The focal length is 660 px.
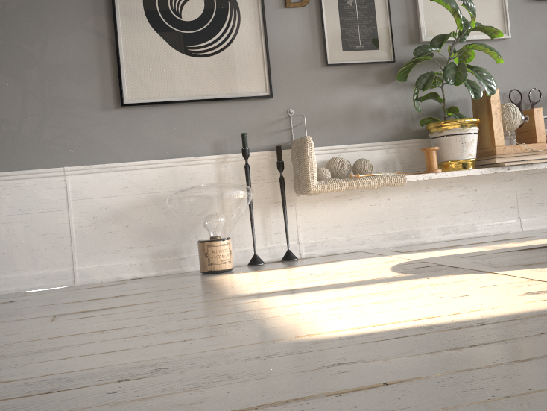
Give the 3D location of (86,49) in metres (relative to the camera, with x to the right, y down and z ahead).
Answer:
(-0.97, -0.81, 3.40)

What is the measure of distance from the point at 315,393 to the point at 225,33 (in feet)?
8.97

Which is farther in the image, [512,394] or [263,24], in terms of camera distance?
[263,24]

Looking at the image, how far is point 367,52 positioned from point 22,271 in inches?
86.1

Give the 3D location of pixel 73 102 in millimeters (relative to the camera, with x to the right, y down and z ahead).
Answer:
(-1026, -528, 3383)

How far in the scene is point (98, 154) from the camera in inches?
134

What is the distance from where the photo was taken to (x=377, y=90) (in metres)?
3.75

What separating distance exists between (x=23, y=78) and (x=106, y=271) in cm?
106

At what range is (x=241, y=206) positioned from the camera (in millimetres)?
3185

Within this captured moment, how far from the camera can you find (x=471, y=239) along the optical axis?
3732 mm

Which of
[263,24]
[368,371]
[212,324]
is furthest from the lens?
[263,24]

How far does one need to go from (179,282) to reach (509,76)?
2358 mm

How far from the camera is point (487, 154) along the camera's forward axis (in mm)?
3704

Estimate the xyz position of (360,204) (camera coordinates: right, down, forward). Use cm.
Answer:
(49, -1, 372)

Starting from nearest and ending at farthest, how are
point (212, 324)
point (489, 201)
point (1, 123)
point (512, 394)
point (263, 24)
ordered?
point (512, 394) < point (212, 324) < point (1, 123) < point (263, 24) < point (489, 201)

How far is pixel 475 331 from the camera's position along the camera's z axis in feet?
4.81

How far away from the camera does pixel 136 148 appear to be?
3.45 metres

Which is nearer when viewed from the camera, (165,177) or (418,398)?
(418,398)

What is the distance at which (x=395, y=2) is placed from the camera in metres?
3.78

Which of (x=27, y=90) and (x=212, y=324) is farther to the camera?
(x=27, y=90)

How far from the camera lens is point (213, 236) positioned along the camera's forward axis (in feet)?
10.5

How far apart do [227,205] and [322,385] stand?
6.54 ft

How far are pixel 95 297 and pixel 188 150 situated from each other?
105 centimetres
